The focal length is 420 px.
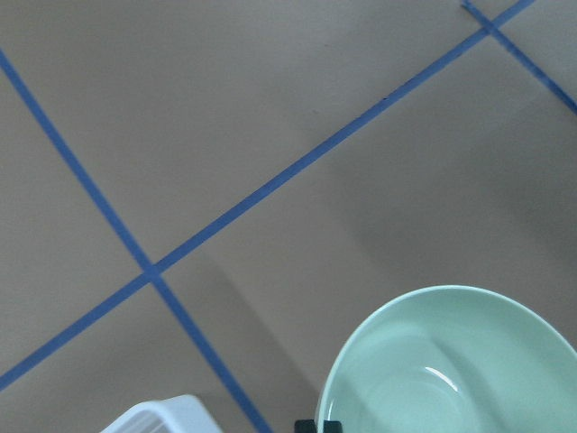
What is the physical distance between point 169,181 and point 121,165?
0.165 ft

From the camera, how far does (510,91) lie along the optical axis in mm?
400

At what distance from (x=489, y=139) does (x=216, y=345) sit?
0.31 meters

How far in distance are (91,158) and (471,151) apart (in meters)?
0.36

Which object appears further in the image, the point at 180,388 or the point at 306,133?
the point at 306,133

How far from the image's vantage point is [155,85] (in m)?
0.41

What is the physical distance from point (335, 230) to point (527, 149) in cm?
19.4

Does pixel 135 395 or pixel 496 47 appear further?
pixel 496 47

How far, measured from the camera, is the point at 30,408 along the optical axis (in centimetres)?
34.7

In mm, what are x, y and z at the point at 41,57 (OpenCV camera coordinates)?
(-252, -165, 426)

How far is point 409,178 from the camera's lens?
0.38 meters

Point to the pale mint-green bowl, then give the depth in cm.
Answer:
(451, 370), 22.6 cm

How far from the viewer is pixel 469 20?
1.376 feet

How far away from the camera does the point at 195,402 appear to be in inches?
13.50

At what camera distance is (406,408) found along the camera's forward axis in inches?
8.82

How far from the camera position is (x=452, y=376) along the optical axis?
227mm

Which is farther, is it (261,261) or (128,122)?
(128,122)

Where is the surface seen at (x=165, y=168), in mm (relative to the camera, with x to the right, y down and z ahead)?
(-116, -48, 394)
